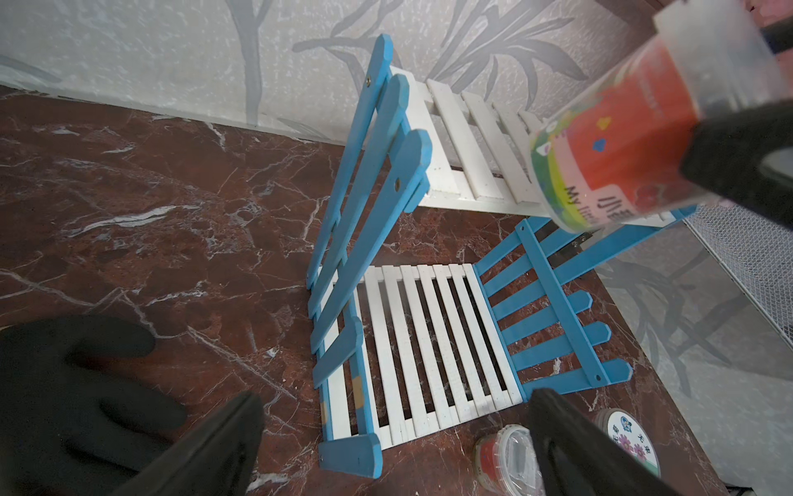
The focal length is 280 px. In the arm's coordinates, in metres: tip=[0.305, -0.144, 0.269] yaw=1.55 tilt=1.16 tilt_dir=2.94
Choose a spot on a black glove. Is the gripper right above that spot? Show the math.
Black glove: at (78, 416)
Going straight down, the gripper lands at: (297, 449)
Error right in the image ≈ -0.176 m
Error up in the image ≈ 0.016 m
Image right, in the arm's axes = (cos(yaw), sin(yaw)) = (cos(1.55), sin(1.55)) = (0.021, 1.000)
Image up, in the arm's axes = (-sin(yaw), cos(yaw)) = (-1.000, 0.021)
Move = error right · image right + error up · image up = -0.176 · (0.021, 1.000) + 0.016 · (-1.000, 0.021) = (-0.020, -0.176) m
Goal = tip + move = (0.305, -0.144) + (-0.020, -0.176) = (0.285, -0.320) m
Length of the move = √((-0.020)² + (-0.176)²) = 0.177 m
Lined up (within 0.02 m)? 0.177 ≥ 0.02, so no
